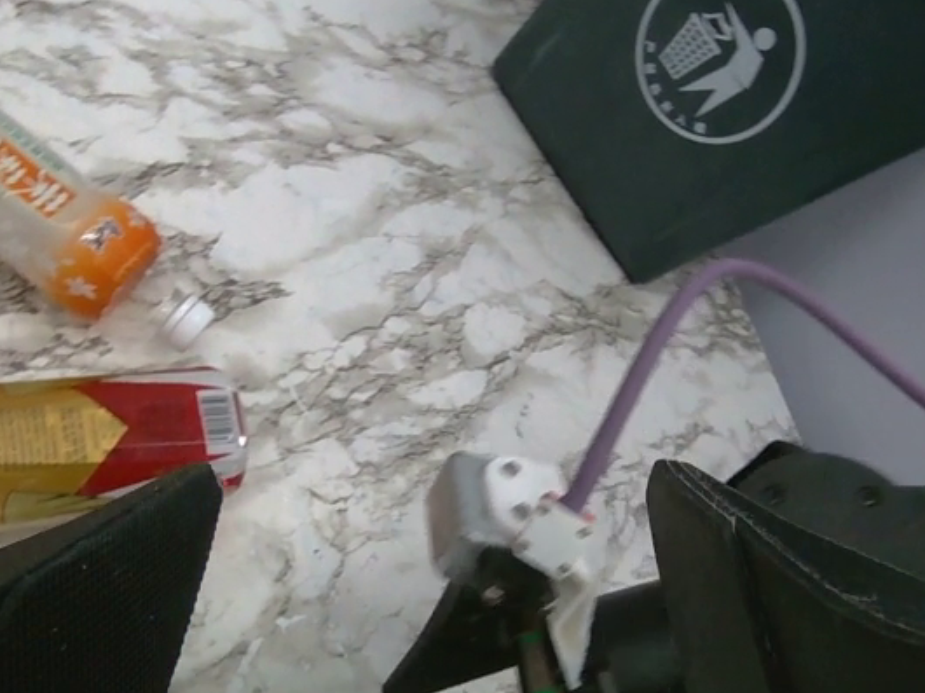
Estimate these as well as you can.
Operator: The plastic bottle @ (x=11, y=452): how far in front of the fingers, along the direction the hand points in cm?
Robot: 10.1 cm.
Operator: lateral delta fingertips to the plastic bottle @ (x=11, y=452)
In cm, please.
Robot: Should be 18.5 cm to the left.
